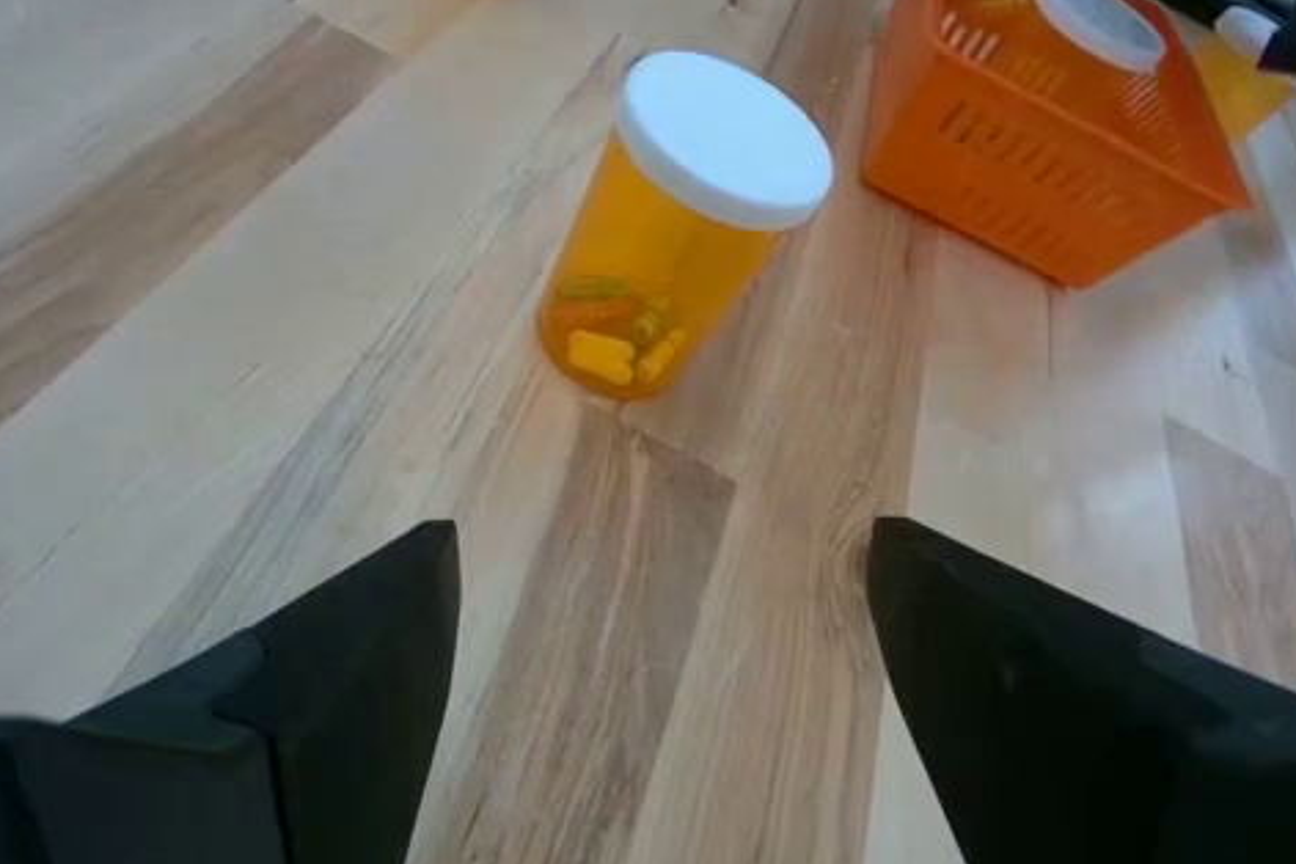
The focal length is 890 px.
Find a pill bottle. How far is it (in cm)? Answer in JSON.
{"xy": [711, 180], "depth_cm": 16.0}
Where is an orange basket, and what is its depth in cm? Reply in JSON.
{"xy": [1071, 174], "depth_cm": 27.9}
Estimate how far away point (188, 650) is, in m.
0.147
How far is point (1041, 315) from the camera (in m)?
0.302
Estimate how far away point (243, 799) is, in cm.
5.5
